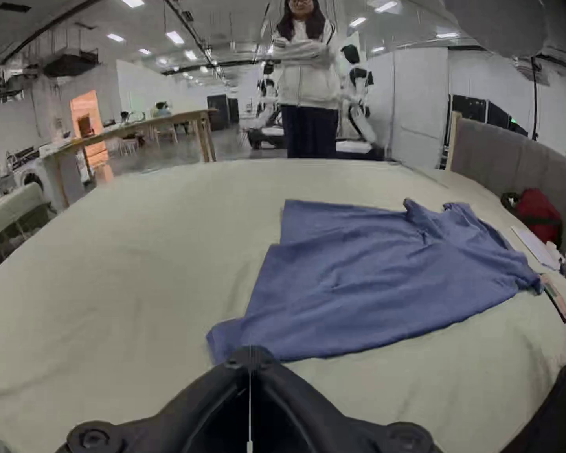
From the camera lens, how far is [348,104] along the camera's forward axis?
7.779 feet

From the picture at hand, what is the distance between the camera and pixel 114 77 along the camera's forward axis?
4123 mm

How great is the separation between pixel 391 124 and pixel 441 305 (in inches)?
143.68

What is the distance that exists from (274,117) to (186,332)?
397.6 centimetres

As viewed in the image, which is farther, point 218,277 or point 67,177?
point 67,177

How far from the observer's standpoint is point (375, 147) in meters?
2.459

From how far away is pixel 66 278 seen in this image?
0.286m

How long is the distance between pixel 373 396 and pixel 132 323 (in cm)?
30.0

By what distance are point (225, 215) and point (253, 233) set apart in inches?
4.45

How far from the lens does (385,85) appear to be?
295.6 centimetres

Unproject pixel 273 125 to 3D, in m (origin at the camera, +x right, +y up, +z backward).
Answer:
(-0.125, 1.794, -3.744)

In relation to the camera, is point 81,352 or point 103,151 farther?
point 103,151

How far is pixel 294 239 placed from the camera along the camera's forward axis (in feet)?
1.329

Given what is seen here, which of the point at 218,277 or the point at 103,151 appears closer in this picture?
the point at 218,277

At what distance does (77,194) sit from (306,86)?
259.9 cm

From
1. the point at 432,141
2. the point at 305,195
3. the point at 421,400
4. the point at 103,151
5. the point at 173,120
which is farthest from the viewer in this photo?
the point at 103,151

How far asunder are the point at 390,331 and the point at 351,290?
3.19 inches

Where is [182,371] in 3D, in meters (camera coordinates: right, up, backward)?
(-0.101, -0.150, -0.181)

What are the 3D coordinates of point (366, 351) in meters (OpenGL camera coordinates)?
(0.098, -0.135, -0.215)

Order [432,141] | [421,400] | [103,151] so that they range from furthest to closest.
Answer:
[103,151]
[432,141]
[421,400]

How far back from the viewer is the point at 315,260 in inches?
13.94

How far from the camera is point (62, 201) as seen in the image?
1.535 meters

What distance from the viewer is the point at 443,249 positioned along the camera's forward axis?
0.390 m
